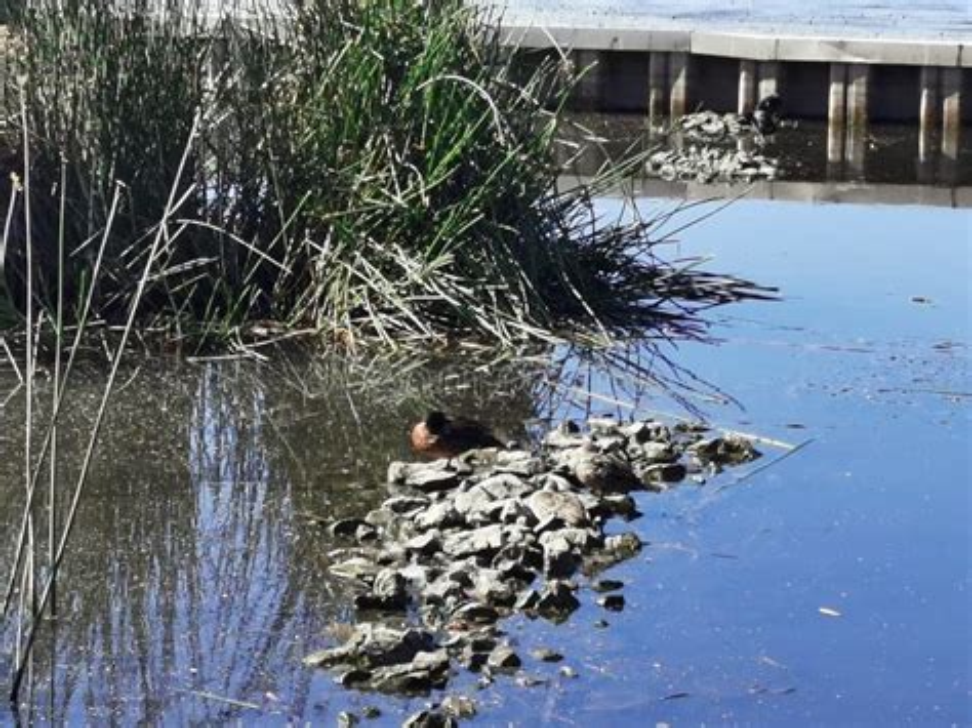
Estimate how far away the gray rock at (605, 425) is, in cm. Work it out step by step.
Edges: (586, 425), (620, 425)
Physical size ≈ 11.2 cm
Size in the image = 620 - 586 = 34 px
Focal length ≈ 2090 px
Depth = focal length × physical size / size in the image = 2090 × 11.2 / 34 = 688.5 cm
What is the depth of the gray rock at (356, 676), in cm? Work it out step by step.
Edges: (337, 681), (371, 672)
Physical size ≈ 7.9 cm
Size in the image = √((371 - 337)² + (681 - 672)²) = 35 px
Depth = focal length × physical size / size in the image = 2090 × 7.9 / 35 = 471.7 cm
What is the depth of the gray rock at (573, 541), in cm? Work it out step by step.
Edges: (538, 542), (602, 537)
Physical size ≈ 17.6 cm
Size in the image = √((602 - 538)² + (542 - 537)²) = 64 px
Depth = focal length × physical size / size in the image = 2090 × 17.6 / 64 = 574.8 cm
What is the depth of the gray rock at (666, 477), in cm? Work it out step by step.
Edges: (639, 476), (687, 472)
Physical size ≈ 14.9 cm
Size in the image = √((687 - 639)² + (476 - 472)²) = 48 px
Depth = focal length × physical size / size in the image = 2090 × 14.9 / 48 = 648.8 cm
